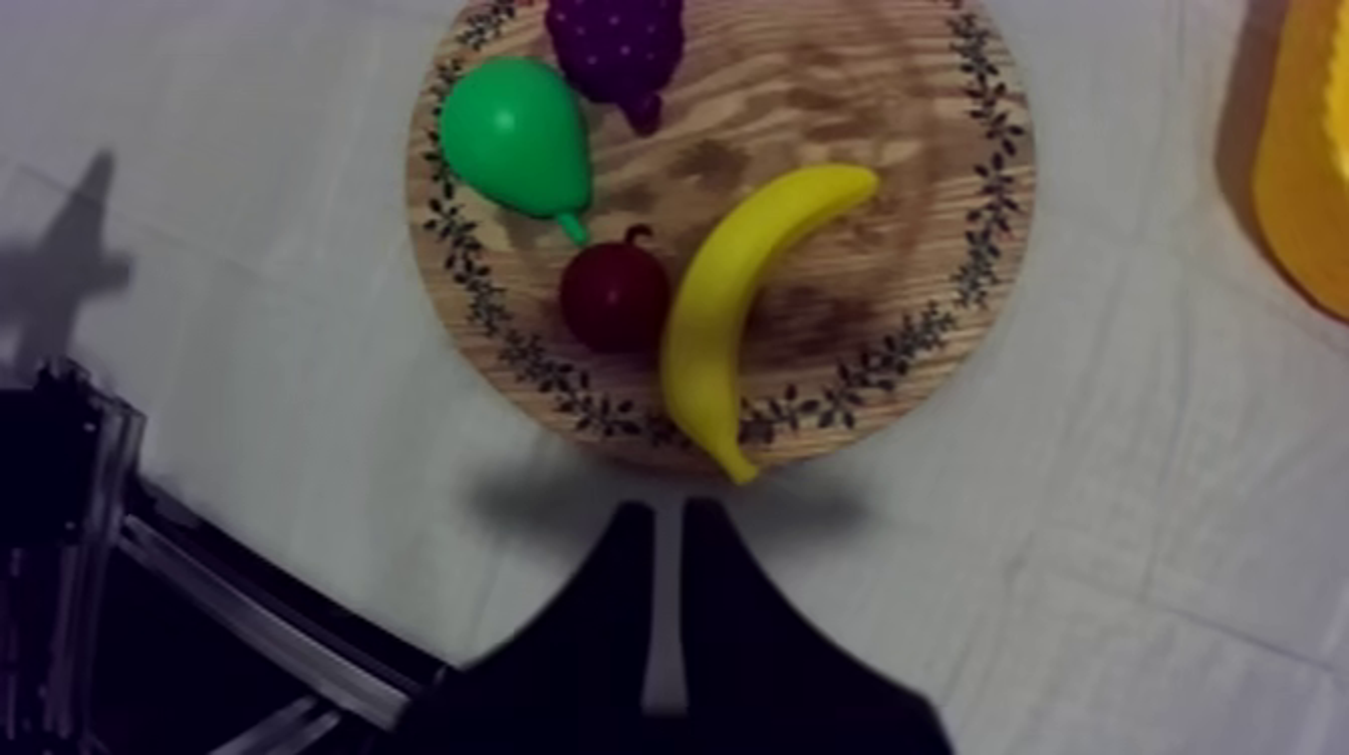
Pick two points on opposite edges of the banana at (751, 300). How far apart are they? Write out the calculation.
Physical size ≈ 12.6 cm
Edge pixels: (693, 440), (807, 168)
Size in the image = sqrt((807 - 693)^2 + (440 - 168)^2) = 295 px
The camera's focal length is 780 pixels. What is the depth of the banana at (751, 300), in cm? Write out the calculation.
Distance = focal length * physical size / size in the image = 780 * 12.6 / 295 = 33.3 cm
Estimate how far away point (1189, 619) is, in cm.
33.2
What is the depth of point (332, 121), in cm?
37.9
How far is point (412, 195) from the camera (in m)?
0.363
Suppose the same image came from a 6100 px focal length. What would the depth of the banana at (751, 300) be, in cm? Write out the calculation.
Distance = focal length * physical size / size in the image = 6100 * 12.6 / 295 = 260.5 cm
